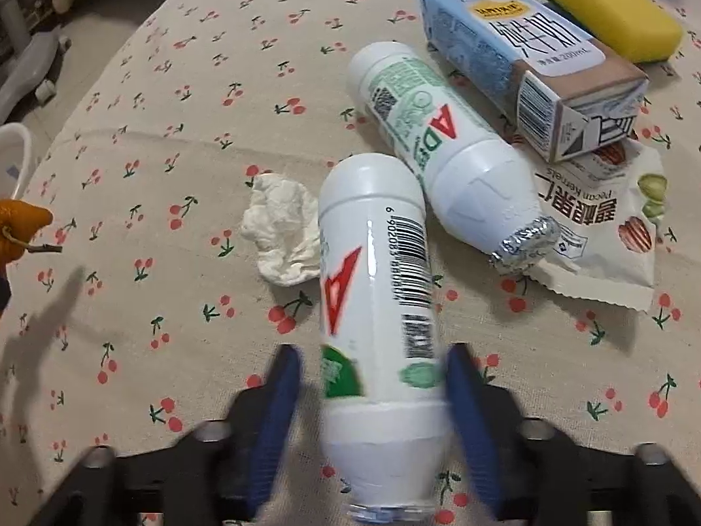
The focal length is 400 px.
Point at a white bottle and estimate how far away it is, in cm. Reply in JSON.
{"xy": [384, 407], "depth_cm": 9.8}
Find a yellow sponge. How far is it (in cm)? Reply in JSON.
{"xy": [609, 6], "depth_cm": 17.0}
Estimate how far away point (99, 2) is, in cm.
104.1
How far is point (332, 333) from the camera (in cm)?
11.3
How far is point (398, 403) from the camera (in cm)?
9.9
